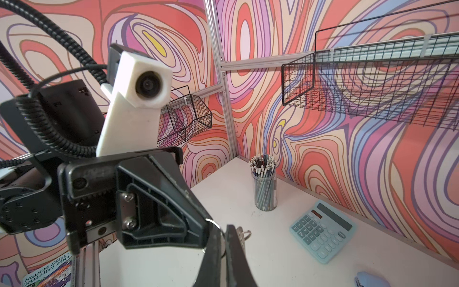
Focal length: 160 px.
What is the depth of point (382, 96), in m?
0.387
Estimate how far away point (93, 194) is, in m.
0.117
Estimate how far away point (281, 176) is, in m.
0.753
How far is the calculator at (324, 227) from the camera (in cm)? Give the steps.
Real span ~ 15.6 cm
Edge pixels: (305, 248), (340, 211)
Span in pixels = sqrt((340 - 305)**2 + (248 - 211)**2) = 51 px
Distance = focal length * real span / span in pixels = 160 * 15.6 / 51 = 48.9 cm
